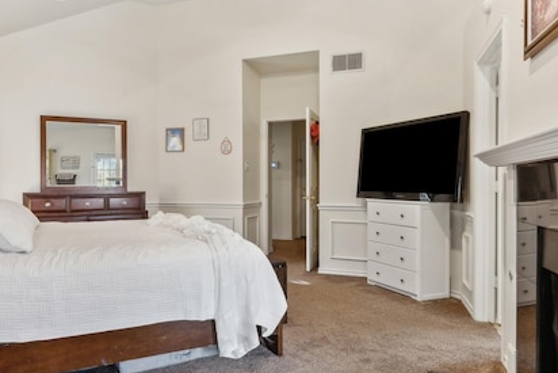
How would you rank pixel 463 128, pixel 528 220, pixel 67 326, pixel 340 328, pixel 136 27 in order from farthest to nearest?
pixel 136 27 > pixel 463 128 > pixel 340 328 > pixel 528 220 > pixel 67 326

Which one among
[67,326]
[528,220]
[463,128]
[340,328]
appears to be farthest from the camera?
[463,128]

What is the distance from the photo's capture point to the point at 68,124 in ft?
15.1

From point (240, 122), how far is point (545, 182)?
368 cm

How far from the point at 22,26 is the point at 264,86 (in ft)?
10.4

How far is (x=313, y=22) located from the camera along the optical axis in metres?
4.85

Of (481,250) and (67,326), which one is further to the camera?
(481,250)

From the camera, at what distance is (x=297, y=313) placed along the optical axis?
3.32m

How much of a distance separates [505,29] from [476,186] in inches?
50.9

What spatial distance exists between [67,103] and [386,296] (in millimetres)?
4118

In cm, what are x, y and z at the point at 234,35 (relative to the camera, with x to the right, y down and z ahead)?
(-58, -192, 508)

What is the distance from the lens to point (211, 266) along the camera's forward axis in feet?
6.99

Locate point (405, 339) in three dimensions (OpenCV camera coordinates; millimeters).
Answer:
(812, 1004, 2896)

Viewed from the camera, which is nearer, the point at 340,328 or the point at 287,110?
the point at 340,328

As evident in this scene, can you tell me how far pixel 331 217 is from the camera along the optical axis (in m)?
4.87

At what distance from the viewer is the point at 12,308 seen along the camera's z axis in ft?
5.50

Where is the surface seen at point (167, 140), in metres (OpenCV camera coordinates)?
(-1.49, -0.61, 5.23)

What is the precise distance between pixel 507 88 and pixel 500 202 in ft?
2.77

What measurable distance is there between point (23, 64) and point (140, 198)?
6.82ft

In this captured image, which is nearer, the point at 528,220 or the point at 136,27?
the point at 528,220

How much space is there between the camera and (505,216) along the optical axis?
103 inches

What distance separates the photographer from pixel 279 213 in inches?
303

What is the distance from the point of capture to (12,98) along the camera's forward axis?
14.1 ft
